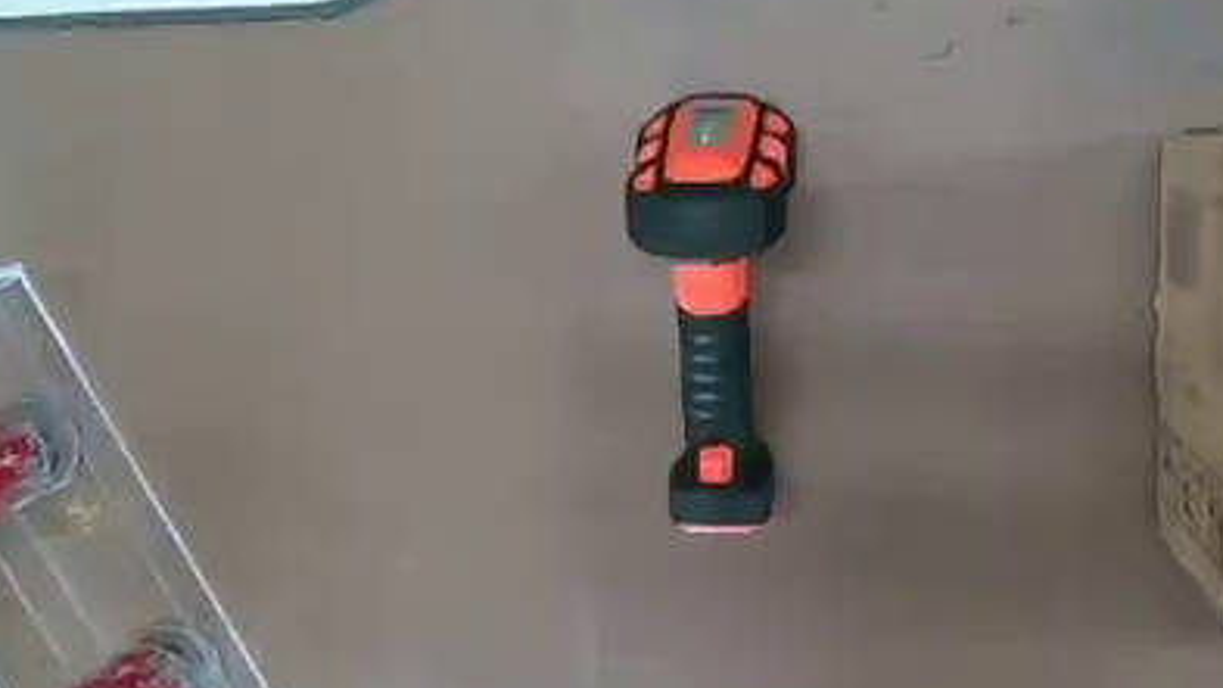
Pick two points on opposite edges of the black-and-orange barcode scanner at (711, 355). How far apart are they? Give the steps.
True size ≈ 20.1 cm
Opposite edges: (711, 94), (711, 530)
Size in pixels = 530 - 94 = 436 px
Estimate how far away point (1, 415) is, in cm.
61.2
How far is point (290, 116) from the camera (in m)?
0.594
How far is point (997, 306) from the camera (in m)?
0.588
